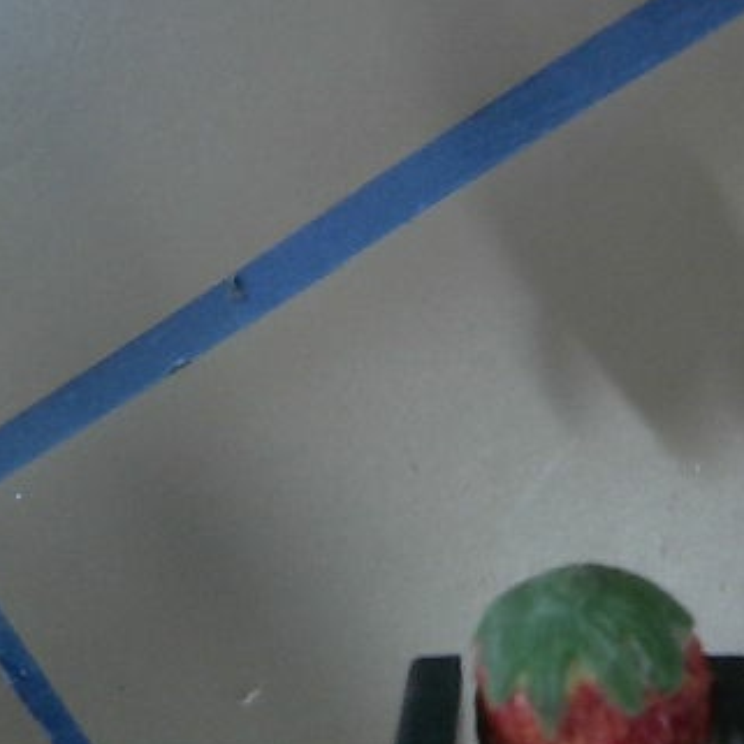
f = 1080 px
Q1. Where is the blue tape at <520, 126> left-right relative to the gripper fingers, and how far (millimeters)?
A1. Left by 9 millimetres

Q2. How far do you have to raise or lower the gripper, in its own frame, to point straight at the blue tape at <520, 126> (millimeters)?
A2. Up by 91 millimetres

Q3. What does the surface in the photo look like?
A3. It is a plain, greyish-beige flat surface with some small marks and soft shadows.

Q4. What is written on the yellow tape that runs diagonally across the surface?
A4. The tape running across the surface is blue, not yellow, and no writing is visible on it.

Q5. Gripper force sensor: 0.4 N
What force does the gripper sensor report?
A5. 0.4 N

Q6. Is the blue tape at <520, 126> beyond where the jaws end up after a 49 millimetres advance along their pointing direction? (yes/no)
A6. No

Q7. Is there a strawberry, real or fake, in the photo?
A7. Yes, a strawberry, real or fake, is partly visible at the bottom edge.

